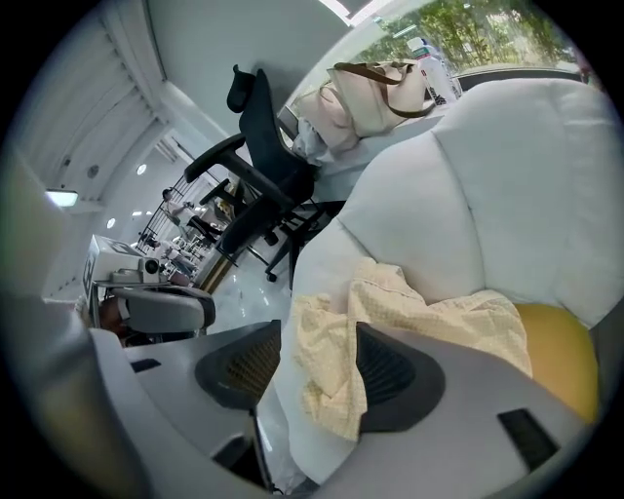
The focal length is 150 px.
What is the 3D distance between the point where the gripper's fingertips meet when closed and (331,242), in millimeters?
210

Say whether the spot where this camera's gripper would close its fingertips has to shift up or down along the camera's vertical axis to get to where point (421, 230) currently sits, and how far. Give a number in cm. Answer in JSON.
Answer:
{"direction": "up", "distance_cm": 8.5}

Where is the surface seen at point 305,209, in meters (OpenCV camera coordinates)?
(-0.074, -0.360, 1.222)

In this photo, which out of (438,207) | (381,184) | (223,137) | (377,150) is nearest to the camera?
(438,207)

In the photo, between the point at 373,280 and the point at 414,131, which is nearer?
the point at 373,280

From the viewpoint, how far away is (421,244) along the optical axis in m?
0.200

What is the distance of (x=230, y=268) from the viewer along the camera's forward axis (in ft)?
7.300

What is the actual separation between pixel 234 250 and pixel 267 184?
28.1cm

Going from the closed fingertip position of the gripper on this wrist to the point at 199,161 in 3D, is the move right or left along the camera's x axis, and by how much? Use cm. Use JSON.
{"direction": "left", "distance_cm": 33.5}

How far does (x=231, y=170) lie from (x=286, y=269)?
35.29 inches

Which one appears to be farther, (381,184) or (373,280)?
(381,184)

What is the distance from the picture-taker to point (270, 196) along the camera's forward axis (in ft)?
1.710

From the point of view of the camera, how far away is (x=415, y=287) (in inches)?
8.25

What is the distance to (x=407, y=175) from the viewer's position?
0.694 feet

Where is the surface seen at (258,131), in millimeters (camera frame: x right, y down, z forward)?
(-305, -663, 648)

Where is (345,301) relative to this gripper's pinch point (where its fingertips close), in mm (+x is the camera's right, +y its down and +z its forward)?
(58, 29, 123)

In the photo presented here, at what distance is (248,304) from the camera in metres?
1.326

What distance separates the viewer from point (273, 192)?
51.6 cm

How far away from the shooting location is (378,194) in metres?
0.245

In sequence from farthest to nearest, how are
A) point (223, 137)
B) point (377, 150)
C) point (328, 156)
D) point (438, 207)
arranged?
1. point (223, 137)
2. point (328, 156)
3. point (377, 150)
4. point (438, 207)

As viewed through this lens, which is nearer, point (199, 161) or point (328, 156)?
point (199, 161)

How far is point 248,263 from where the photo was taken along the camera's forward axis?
5.980 feet

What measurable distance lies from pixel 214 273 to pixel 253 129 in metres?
2.381

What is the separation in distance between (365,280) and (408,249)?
0.090 metres

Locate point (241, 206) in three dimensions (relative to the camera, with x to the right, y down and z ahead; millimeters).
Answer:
(-541, -334, 997)

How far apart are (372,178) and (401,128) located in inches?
10.00

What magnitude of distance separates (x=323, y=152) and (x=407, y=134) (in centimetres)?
32.7
